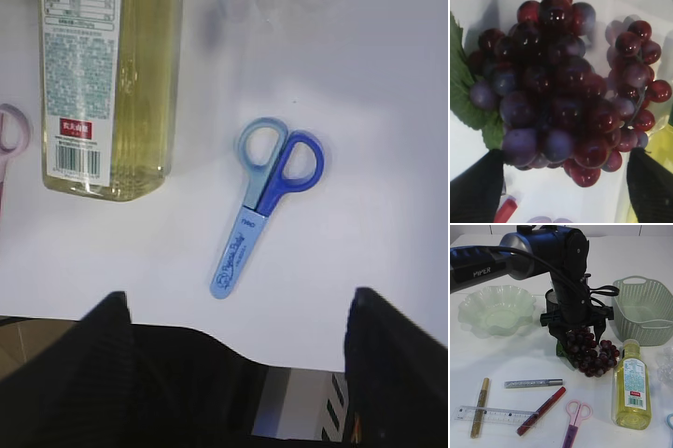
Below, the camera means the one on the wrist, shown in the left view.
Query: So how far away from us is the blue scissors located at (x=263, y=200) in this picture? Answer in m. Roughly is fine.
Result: 0.28
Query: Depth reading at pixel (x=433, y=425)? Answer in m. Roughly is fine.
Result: 0.07
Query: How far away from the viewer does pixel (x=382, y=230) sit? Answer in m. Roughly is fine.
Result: 0.27
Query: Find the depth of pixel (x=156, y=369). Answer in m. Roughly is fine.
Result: 0.49
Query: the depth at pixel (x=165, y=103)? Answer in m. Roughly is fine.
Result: 0.27
